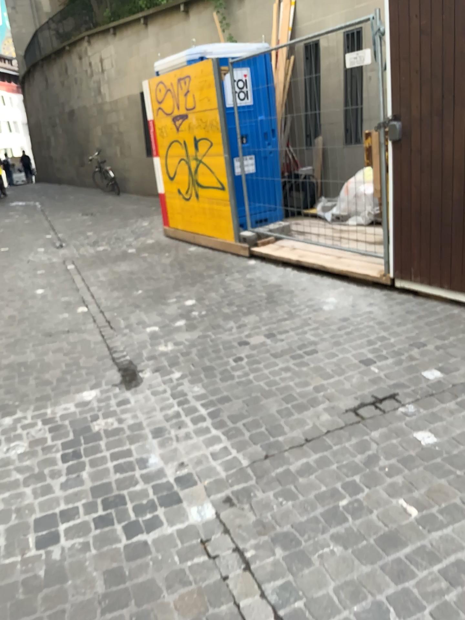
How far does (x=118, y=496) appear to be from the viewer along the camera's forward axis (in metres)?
2.27

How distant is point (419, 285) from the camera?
13.5 ft

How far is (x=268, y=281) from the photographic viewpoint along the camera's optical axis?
490 cm

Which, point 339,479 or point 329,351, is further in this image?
point 329,351

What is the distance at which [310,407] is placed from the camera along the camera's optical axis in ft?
9.14

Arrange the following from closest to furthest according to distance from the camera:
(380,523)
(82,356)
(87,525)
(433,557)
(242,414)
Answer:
1. (433,557)
2. (380,523)
3. (87,525)
4. (242,414)
5. (82,356)

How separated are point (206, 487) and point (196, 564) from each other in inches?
16.6

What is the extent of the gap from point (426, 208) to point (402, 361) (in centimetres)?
129

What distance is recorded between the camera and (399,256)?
4.16 m

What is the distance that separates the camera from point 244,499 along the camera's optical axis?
218 centimetres

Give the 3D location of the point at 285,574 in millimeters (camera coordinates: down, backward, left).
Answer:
(942, -1811, -189)

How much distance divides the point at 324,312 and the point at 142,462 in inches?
79.9

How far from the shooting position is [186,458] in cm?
249

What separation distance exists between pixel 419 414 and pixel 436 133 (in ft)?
6.65

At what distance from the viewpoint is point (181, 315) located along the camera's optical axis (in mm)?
4344

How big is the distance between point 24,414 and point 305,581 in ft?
6.30

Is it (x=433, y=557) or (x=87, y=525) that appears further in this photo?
(x=87, y=525)

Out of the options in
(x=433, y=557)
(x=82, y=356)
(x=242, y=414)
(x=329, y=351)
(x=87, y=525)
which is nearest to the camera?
(x=433, y=557)

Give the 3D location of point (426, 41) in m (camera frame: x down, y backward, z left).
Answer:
(-1.74, -3.46, -1.30)

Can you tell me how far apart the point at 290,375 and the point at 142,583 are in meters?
1.58

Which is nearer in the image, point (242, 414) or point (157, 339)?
point (242, 414)

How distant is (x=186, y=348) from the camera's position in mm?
3697

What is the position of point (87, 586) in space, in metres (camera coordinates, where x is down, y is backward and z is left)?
(0.99, -1.82, 0.51)
